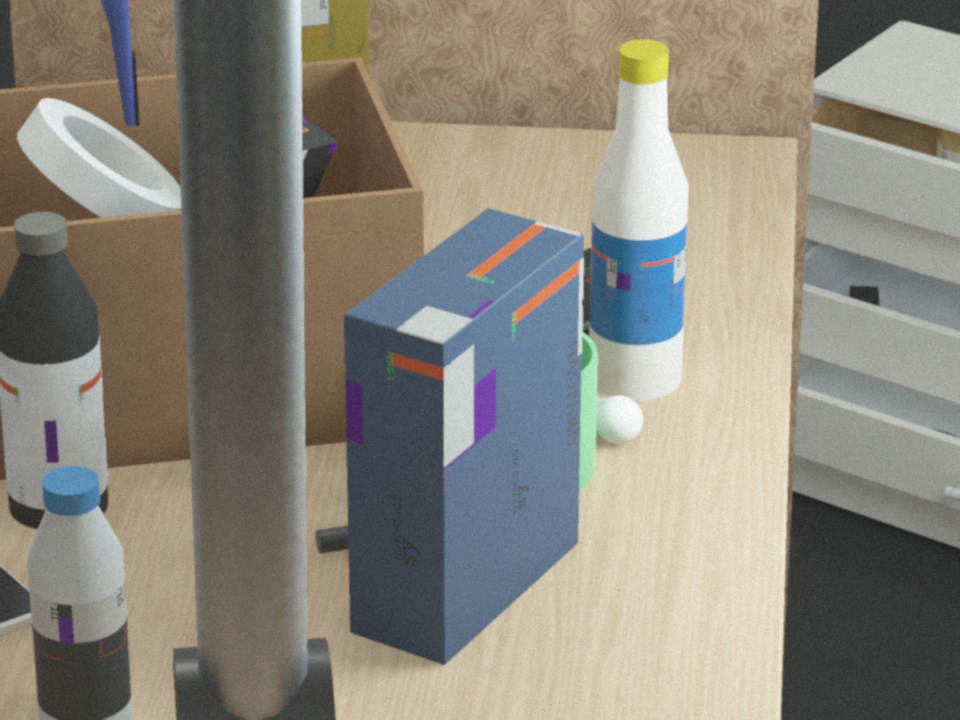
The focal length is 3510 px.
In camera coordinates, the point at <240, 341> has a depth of 1.48 m.
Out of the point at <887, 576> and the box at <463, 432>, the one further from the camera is the point at <887, 576>.
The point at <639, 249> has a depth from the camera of 2.19 m.
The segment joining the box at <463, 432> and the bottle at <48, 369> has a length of 0.28 m.
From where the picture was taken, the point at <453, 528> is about 1.94 m away.
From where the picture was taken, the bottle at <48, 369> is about 2.05 m away.
